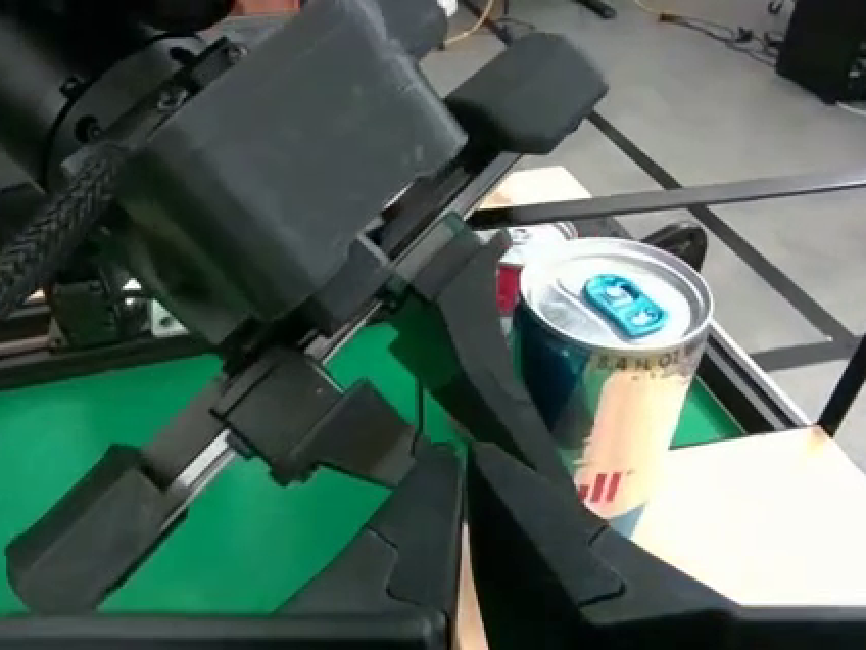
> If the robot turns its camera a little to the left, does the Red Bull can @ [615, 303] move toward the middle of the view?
No.
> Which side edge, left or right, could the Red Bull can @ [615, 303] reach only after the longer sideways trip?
Left.
